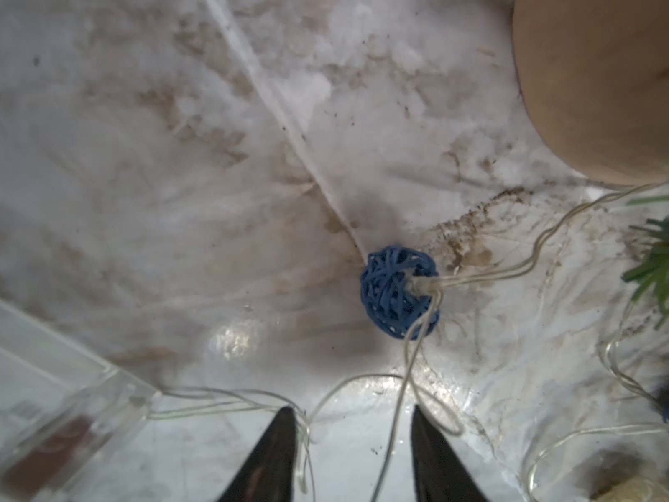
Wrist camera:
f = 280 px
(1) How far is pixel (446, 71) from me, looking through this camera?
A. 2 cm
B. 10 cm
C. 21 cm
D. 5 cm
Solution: B
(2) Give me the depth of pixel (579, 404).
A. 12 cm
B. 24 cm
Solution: A
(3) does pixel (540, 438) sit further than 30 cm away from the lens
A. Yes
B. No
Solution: B
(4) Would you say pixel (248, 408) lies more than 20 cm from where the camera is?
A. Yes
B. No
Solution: B
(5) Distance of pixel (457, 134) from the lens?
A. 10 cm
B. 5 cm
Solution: A
